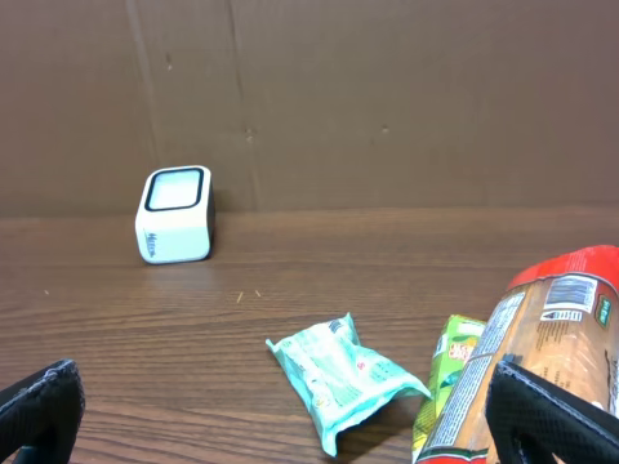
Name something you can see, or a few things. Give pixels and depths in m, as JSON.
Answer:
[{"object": "teal packet", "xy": [341, 378], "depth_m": 0.296}, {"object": "white scanner", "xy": [174, 214], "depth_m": 0.497}, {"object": "long orange-red bag", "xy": [544, 342], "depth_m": 0.250}, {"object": "green packet", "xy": [446, 365], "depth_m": 0.292}, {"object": "brown cardboard wall", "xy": [391, 105], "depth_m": 0.557}]

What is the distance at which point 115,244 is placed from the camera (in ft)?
1.884

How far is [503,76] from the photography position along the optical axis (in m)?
0.528

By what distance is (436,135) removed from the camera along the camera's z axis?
1.859 ft

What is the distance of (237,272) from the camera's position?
1.587 ft

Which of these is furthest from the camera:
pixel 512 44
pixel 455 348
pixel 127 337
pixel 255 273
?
pixel 512 44

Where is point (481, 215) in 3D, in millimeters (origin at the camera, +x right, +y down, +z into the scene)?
(230, -22, 575)

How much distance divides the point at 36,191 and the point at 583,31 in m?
0.817

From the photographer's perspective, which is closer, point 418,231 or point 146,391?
point 146,391

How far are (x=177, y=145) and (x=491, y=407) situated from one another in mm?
597

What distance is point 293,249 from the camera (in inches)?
20.73

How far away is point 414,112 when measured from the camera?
1.831 feet

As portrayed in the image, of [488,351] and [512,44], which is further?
[512,44]

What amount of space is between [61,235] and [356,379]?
534 mm

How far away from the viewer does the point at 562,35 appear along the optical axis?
503 mm

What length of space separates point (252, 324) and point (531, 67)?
1.476 ft

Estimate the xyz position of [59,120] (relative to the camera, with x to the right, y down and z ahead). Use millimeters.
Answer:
(-388, -174, 622)

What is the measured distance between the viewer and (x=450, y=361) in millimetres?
293
